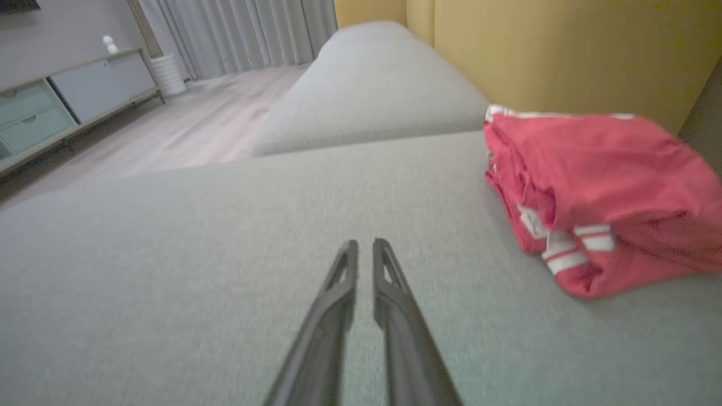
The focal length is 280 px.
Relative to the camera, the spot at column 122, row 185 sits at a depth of 16.9 inches.
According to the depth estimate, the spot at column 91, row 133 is 86.0 inches from the camera.
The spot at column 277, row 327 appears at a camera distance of 7.8 inches.
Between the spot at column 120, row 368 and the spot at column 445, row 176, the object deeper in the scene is the spot at column 445, row 176.
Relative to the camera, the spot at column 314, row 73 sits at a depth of 38.2 inches.
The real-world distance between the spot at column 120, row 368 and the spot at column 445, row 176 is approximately 13.1 inches.
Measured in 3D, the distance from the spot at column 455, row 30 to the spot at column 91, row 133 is 111.2 inches.
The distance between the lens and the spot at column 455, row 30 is 37.6 inches.
